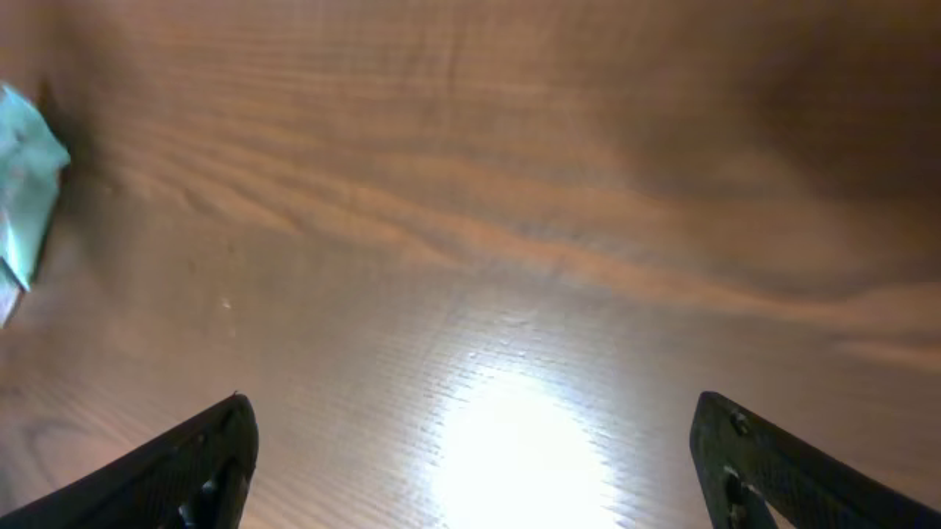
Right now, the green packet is 422mm from the gripper tips.
